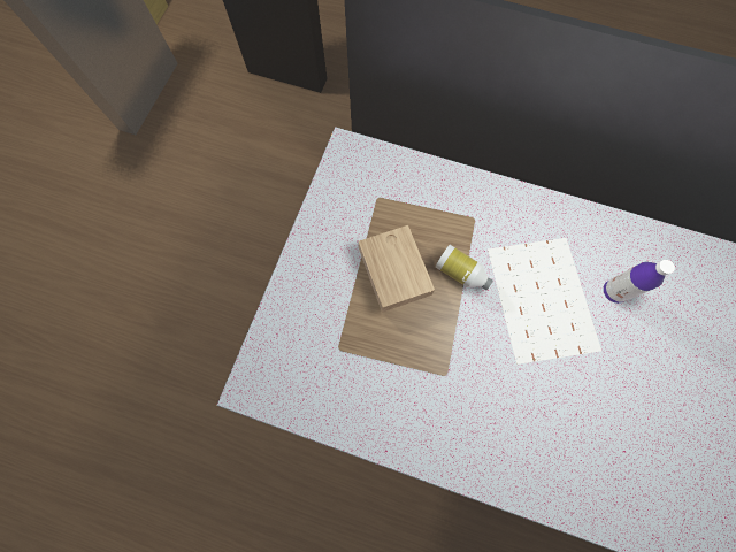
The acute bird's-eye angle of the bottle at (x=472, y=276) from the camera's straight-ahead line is 56°.
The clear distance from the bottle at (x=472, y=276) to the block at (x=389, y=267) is 3 cm.
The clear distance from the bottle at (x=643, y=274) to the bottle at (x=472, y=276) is 29 cm.
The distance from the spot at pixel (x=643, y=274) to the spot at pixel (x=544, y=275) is 22 cm.
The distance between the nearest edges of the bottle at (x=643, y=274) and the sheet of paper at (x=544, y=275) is 5 cm.
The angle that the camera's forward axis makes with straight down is 17°.
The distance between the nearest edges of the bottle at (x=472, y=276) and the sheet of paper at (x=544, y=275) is 3 cm.
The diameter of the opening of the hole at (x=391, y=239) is 3 cm.
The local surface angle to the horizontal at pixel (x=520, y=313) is 0°.
